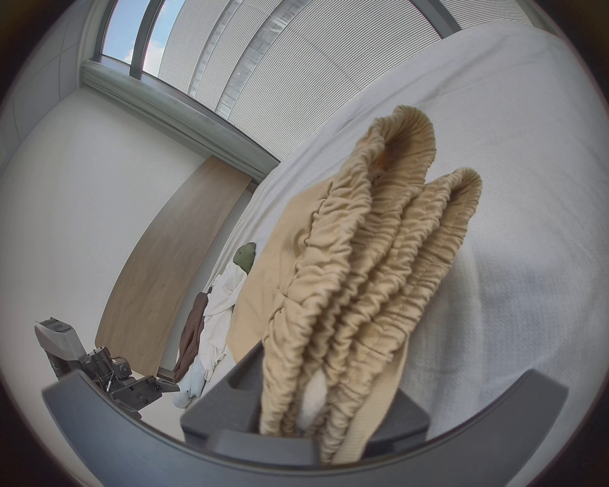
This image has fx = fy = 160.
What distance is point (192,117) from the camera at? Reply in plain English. About 80.3 centimeters.
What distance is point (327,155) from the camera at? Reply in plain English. About 35.8 centimeters.
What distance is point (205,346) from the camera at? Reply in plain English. About 30.2 centimeters.
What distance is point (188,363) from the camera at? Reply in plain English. About 32.3 centimeters.
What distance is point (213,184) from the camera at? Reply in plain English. About 105.0 centimeters.
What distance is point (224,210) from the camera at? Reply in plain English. About 105.2 centimeters.
